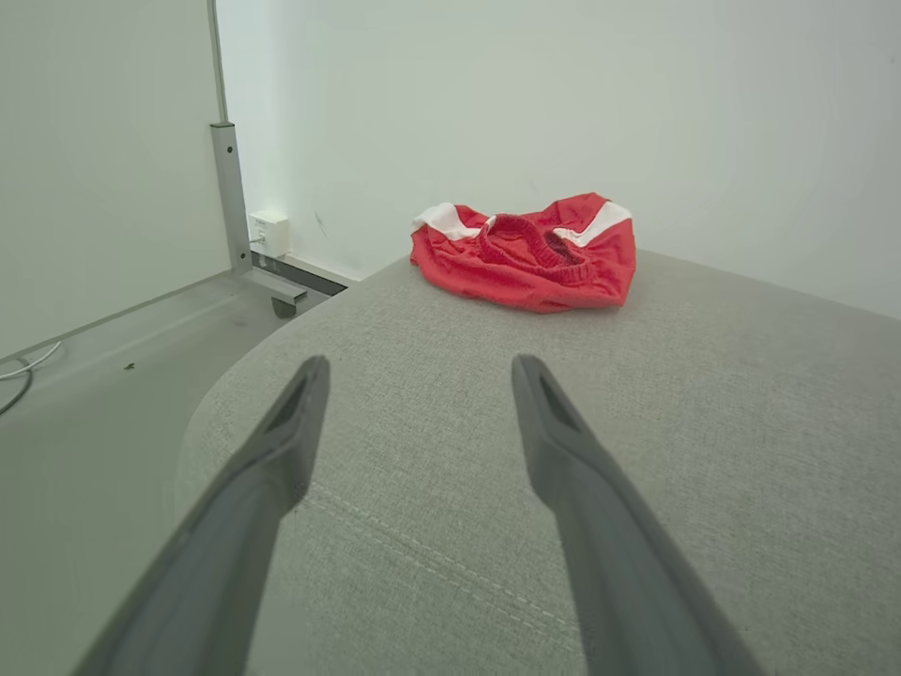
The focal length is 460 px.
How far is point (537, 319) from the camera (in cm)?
36.5
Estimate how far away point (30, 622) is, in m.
0.46
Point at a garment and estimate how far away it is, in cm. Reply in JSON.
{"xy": [512, 268], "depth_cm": 36.5}
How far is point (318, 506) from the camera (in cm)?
24.2
